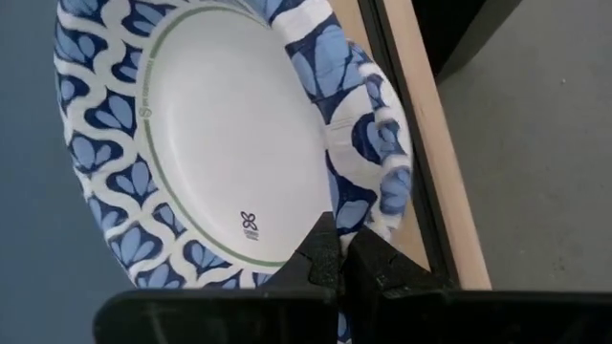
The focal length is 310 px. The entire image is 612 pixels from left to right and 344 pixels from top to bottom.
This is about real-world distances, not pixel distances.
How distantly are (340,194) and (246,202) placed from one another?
9.0cm

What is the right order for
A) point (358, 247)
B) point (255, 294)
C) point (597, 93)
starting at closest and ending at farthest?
point (255, 294) → point (358, 247) → point (597, 93)

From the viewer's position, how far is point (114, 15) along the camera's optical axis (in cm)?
14.7

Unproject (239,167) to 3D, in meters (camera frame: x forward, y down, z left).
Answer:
(0.172, -0.003, 0.039)

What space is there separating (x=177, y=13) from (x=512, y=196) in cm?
112.3

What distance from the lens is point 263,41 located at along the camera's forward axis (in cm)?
13.6

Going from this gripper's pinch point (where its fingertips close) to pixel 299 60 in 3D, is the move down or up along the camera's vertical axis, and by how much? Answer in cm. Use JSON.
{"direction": "up", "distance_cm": 5.2}

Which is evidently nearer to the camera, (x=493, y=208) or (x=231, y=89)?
(x=231, y=89)

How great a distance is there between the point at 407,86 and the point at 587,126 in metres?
1.11

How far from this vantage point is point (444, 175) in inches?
8.81

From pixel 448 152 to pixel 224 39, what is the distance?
0.17 meters

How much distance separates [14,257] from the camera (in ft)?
0.93

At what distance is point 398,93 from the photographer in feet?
0.73

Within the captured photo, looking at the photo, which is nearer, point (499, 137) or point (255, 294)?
point (255, 294)

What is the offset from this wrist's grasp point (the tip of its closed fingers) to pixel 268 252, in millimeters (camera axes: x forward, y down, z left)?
(55, 23, 32)

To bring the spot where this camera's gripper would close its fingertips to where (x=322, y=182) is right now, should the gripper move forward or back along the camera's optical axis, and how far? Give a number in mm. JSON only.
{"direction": "forward", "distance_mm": 32}

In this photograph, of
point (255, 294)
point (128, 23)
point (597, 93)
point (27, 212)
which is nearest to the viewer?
point (255, 294)

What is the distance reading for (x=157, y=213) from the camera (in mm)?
179

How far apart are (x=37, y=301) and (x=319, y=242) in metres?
0.33

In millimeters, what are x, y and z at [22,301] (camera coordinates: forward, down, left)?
(279, 116, 260)

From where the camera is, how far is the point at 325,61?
0.09 metres

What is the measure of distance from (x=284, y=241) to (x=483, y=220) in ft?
3.41

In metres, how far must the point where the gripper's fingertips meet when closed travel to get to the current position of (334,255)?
0.04

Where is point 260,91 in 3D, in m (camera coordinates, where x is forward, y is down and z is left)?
(0.151, -0.040, 0.024)

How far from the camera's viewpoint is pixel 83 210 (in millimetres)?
272

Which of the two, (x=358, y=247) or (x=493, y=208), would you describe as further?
(x=493, y=208)

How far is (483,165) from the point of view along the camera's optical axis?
102.1cm
